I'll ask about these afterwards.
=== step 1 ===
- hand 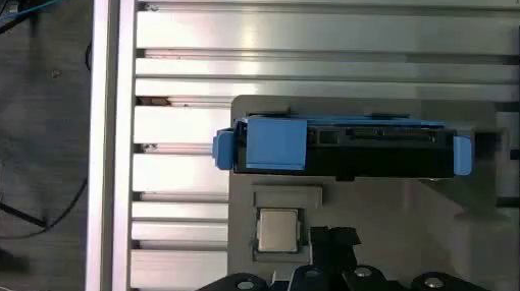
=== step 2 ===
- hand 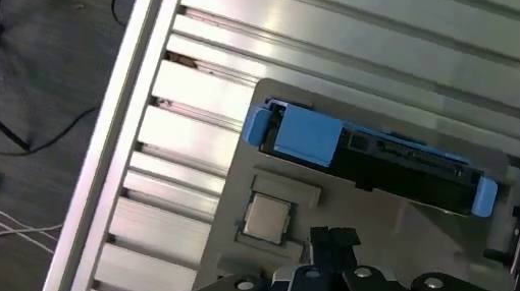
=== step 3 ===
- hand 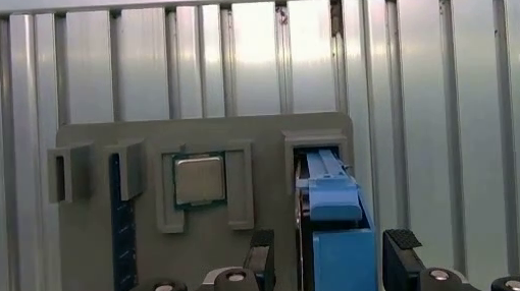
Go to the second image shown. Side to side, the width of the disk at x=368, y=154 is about 27 millimetres.
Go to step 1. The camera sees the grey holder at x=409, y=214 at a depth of 328 millimetres.
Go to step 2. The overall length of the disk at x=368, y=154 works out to 111 millimetres.
